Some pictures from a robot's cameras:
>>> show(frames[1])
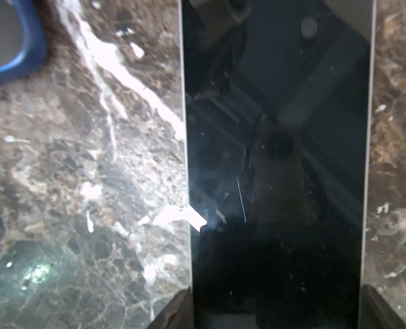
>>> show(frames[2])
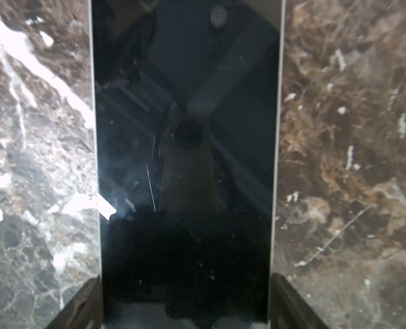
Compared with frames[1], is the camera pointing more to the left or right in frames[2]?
right
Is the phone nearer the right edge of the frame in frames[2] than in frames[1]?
no
